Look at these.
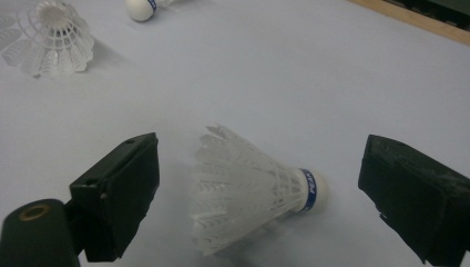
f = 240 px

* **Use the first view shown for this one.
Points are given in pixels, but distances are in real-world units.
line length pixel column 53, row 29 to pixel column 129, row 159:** 21 cm.
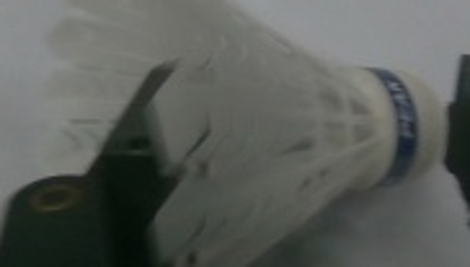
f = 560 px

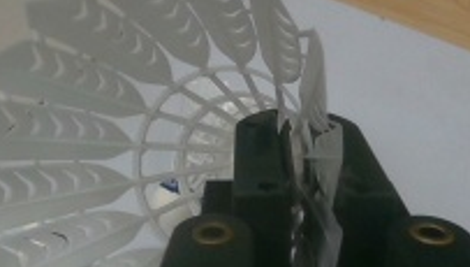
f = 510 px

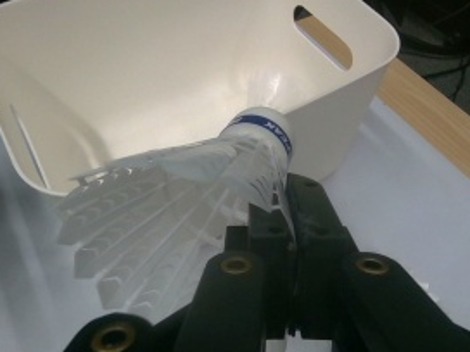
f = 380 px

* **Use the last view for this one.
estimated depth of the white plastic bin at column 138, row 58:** 36 cm.
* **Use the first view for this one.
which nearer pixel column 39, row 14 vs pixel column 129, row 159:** Pixel column 129, row 159.
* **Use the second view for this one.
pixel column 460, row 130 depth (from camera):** 9 cm.
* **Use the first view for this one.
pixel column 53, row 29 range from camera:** 21 cm.
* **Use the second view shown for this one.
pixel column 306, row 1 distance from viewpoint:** 15 cm.
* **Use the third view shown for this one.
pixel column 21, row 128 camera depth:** 14 cm.
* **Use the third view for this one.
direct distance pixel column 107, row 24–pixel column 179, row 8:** 2 cm.
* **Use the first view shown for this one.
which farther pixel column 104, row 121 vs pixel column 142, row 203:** Pixel column 104, row 121.
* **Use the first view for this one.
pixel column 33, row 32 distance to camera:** 20 cm.
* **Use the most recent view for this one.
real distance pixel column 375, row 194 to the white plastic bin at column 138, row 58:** 26 cm.
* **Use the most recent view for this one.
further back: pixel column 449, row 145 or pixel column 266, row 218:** Pixel column 449, row 145.
